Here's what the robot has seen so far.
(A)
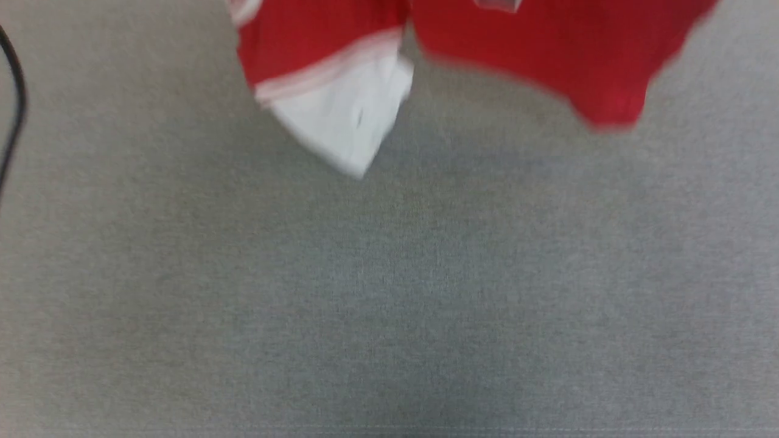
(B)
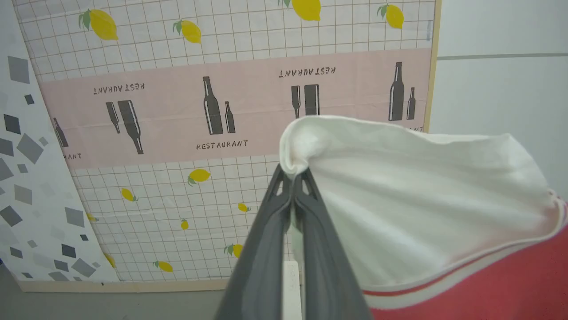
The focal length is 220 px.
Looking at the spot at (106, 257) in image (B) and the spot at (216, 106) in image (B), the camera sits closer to the spot at (216, 106) in image (B).
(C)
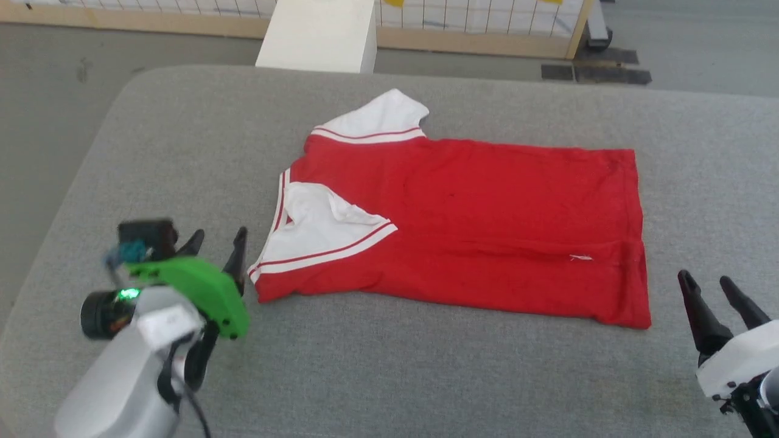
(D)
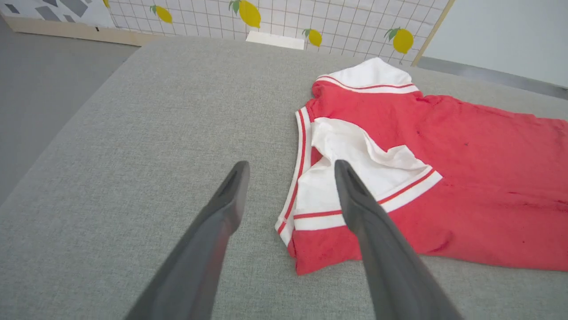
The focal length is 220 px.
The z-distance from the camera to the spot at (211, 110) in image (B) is 68.9 centimetres.
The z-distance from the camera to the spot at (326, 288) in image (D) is 17.6 centimetres.
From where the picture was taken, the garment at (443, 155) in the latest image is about 25.6 centimetres away.
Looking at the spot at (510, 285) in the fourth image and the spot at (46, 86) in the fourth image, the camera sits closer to the spot at (510, 285) in the fourth image.
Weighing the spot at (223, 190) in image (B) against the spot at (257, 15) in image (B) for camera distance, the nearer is the spot at (257, 15) in image (B).
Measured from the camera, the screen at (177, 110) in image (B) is 68.5 centimetres away.
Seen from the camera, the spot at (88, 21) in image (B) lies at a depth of 59.3 centimetres.
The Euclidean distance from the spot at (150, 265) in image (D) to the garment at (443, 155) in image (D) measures 32.6 centimetres.
